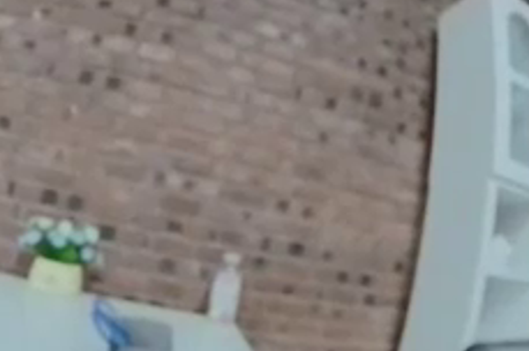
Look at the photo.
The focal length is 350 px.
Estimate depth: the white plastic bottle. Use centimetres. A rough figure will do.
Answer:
85 centimetres
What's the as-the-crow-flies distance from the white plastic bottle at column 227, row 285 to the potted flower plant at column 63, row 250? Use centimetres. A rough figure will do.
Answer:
40 centimetres
